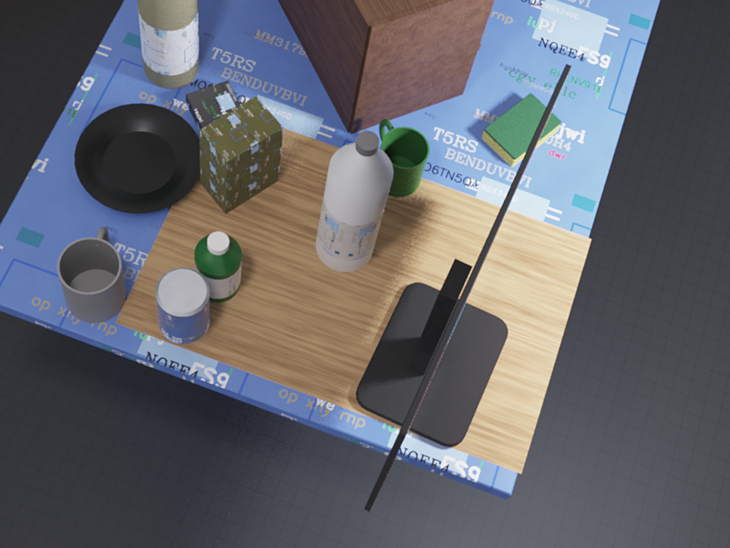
* **the bottle at pixel x=219, y=265 observed depth:** 1.72 metres
* **camera distance point x=716, y=462 minus the plate at pixel x=137, y=158:** 0.72 metres
* **the mug at pixel x=405, y=155 depth value:** 1.94 metres
* **point x=423, y=434 depth from viewpoint:** 1.75 metres
* **the plate at pixel x=137, y=158 to point x=65, y=292 dist:** 0.28 metres
* **point x=90, y=516 distance to camera:** 2.41 metres
* **point x=470, y=414 camera distance:** 1.77 metres
